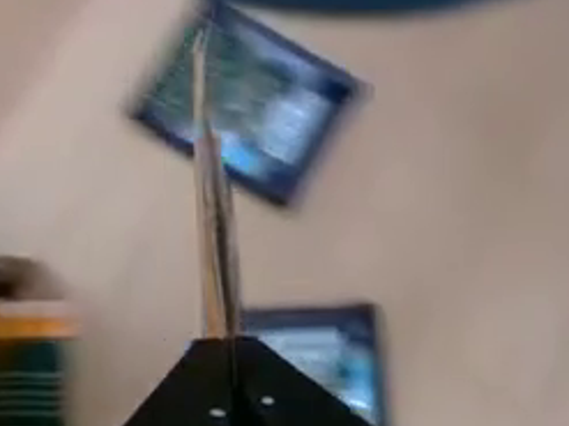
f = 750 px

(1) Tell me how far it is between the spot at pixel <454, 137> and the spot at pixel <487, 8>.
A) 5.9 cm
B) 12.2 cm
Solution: A
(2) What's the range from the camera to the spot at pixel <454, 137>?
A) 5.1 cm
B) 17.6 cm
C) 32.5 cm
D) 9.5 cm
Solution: C
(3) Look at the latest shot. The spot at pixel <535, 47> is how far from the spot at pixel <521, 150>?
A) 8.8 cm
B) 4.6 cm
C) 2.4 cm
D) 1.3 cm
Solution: B
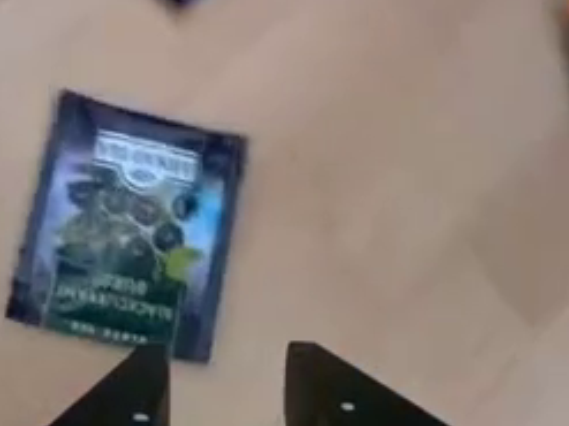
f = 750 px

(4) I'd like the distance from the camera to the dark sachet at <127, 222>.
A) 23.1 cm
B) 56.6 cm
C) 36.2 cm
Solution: A
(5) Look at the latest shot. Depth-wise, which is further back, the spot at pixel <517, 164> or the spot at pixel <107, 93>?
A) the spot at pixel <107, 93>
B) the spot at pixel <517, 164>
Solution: B
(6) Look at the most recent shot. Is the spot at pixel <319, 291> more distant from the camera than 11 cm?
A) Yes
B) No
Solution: A
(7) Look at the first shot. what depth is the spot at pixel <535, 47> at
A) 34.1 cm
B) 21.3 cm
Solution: A
